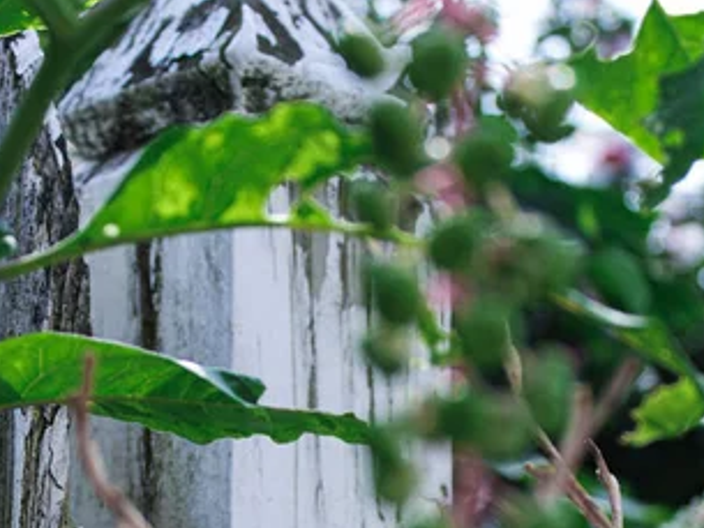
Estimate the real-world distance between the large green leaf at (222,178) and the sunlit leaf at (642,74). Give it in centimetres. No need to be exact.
The distance is about 13 cm.
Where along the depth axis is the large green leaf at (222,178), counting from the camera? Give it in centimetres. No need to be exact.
49 cm from the camera.
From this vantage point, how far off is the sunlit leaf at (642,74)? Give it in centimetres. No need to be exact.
Around 56 cm.
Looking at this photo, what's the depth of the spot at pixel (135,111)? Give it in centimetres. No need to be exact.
Close to 73 cm.
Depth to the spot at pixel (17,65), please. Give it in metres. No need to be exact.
Roughly 0.64 m.
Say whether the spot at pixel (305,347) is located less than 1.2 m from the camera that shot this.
Yes.
